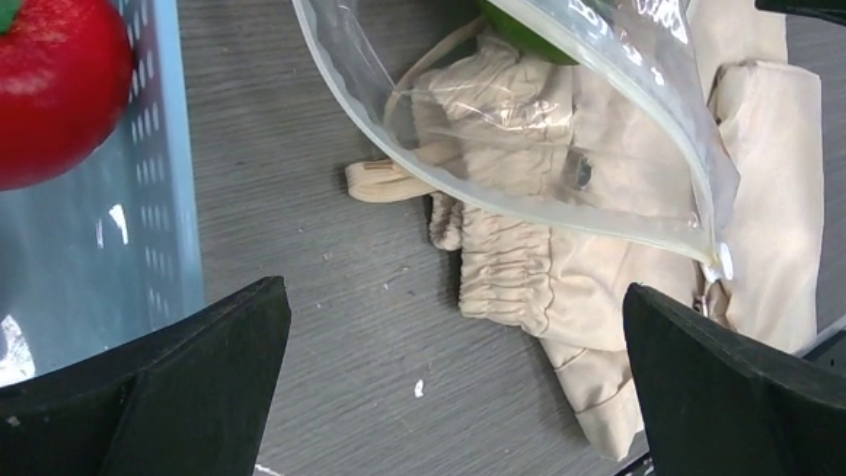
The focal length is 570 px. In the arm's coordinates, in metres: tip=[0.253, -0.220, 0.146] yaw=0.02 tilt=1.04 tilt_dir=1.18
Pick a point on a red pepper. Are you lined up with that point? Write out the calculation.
Red pepper: at (63, 44)
Going straight down, the gripper lands at: (297, 271)
Error right in the picture: about -0.087 m
Error up in the picture: about 0.065 m
Picture right, in the arm's axes = (cos(yaw), sin(yaw)) = (cos(0.02), sin(0.02)) = (1.000, 0.020)
Picture up, in the arm's axes = (-sin(yaw), cos(yaw)) = (-0.020, 1.000)
Move = error right * picture right + error up * picture up = -0.087 * (1.000, 0.020) + 0.065 * (-0.020, 1.000) = (-0.088, 0.063) m
Goal = tip + move = (0.253, -0.220) + (-0.088, 0.063) = (0.165, -0.157) m
Length of the move = sqrt((-0.088)^2 + 0.063^2) = 0.108 m
Lined up (within 0.02 m)? 0.108 >= 0.02, so no
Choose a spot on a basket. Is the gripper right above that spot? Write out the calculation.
Basket: at (99, 254)
Going straight down, the gripper lands at: (297, 271)
Error right in the picture: about -0.076 m
Error up in the picture: about 0.008 m
Picture right, in the arm's axes = (cos(yaw), sin(yaw)) = (cos(0.02), sin(0.02)) = (1.000, 0.020)
Picture up, in the arm's axes = (-sin(yaw), cos(yaw)) = (-0.020, 1.000)
Move = error right * picture right + error up * picture up = -0.076 * (1.000, 0.020) + 0.008 * (-0.020, 1.000) = (-0.076, 0.006) m
Goal = tip + move = (0.253, -0.220) + (-0.076, 0.006) = (0.177, -0.214) m
Length of the move = sqrt((-0.076)^2 + 0.006^2) = 0.076 m
Lined up (within 0.02 m)? 0.076 >= 0.02, so no
